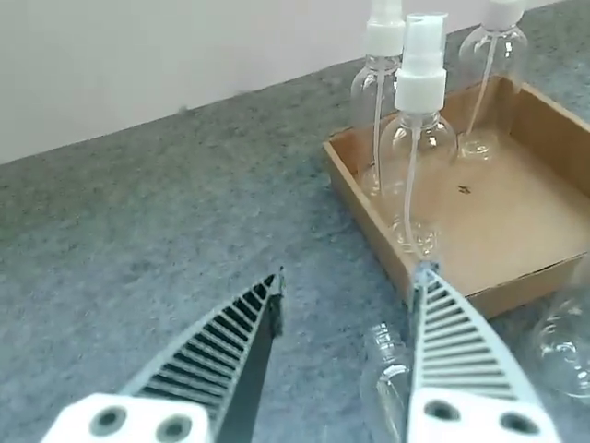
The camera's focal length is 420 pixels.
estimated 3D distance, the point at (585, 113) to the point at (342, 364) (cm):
28
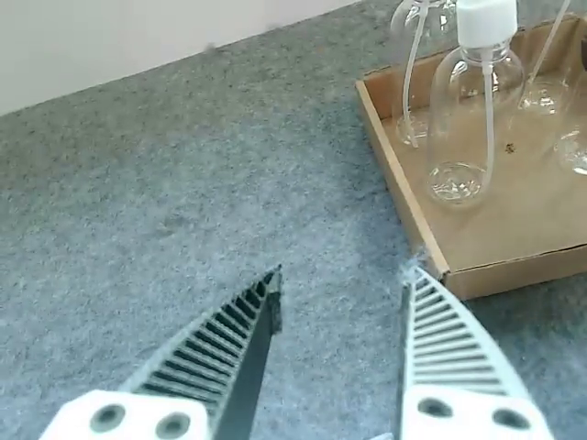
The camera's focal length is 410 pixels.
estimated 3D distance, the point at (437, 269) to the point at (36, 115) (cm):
40
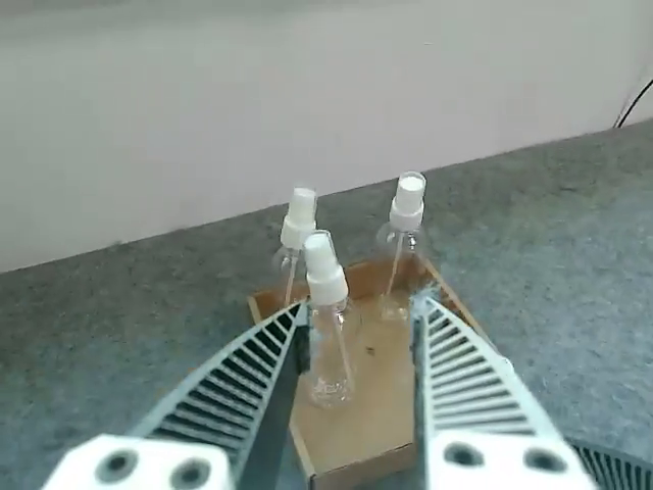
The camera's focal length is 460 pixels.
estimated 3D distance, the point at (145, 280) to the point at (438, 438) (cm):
42
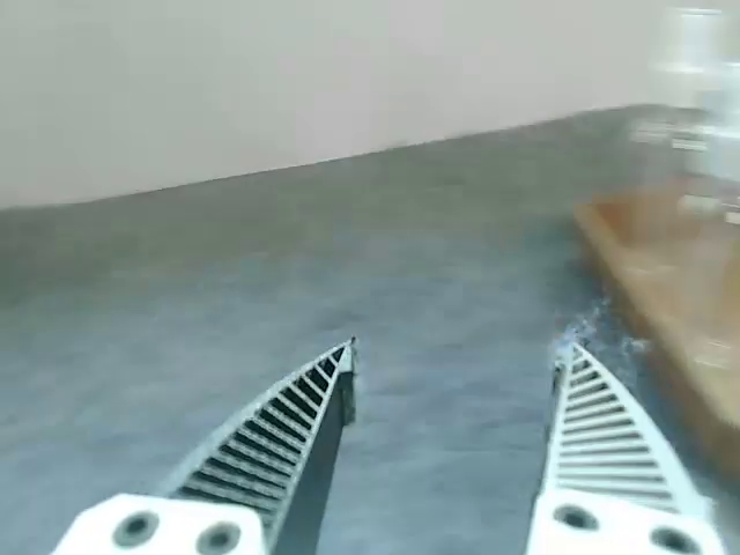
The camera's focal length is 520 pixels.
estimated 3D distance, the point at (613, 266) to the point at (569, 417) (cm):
20
